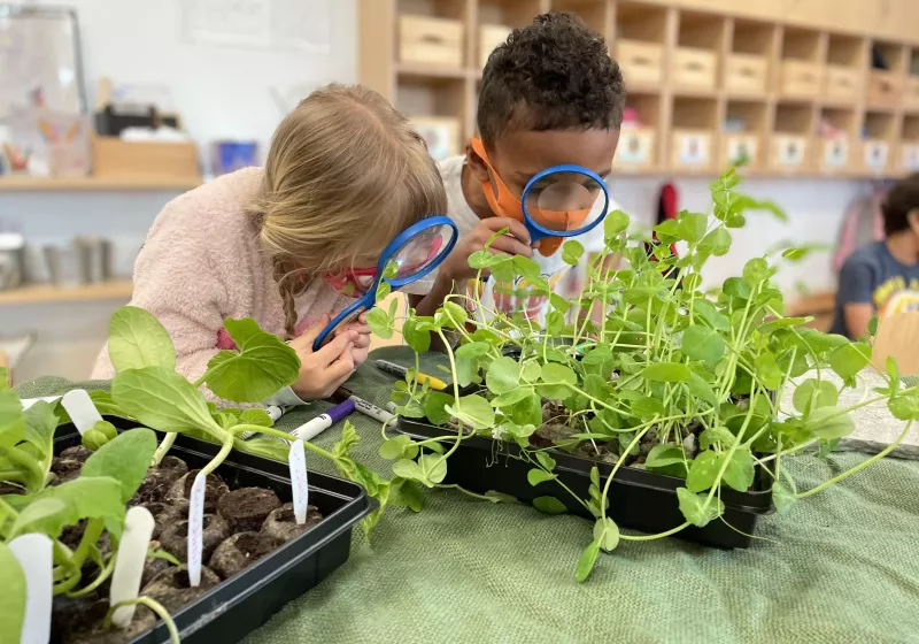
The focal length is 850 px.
Prompt: How far does the camera sit from the blue magnifying glass at (407,263)? Tell me briefly.
Response: Roughly 32.1 inches from the viewpoint.

Prompt: What's the distance from my viewpoint to the plastic plant marker at (130,564)? Tell me briefly.
Response: 18.4 inches, roughly.

Prompt: Let me know the depth of the face mask at (517,208). Tell me briefly.
Response: Around 36.5 inches.

